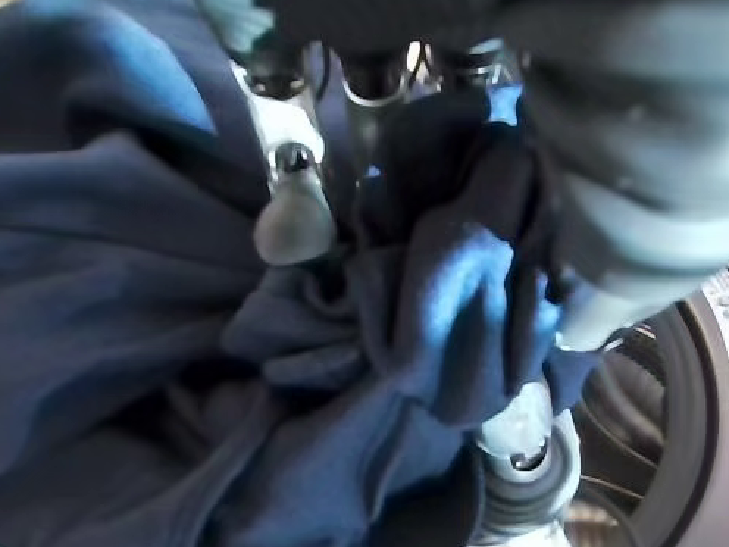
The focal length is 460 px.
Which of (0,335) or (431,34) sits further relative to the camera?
(0,335)

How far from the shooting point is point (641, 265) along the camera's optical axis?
73 mm

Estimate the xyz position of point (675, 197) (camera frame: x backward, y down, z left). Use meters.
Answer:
(-0.060, -0.010, -0.042)

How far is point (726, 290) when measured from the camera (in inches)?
12.28

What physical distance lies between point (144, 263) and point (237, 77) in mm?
58

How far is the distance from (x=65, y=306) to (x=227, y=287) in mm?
40

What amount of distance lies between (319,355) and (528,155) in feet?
0.212

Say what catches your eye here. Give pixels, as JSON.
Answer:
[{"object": "navy fabric", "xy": [138, 309]}]

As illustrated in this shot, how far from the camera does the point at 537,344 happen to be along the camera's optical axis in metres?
0.092

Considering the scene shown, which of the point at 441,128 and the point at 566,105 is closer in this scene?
the point at 566,105

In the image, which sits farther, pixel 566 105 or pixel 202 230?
pixel 202 230

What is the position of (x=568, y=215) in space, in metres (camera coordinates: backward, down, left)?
(-0.075, -0.010, -0.034)

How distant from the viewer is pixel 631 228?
0.224 ft

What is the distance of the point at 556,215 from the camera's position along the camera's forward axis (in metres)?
0.079

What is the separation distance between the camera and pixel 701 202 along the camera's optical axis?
5.9 centimetres

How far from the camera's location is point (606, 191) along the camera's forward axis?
0.216 feet

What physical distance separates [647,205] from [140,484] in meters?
0.127

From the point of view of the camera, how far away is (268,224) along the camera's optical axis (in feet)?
0.380
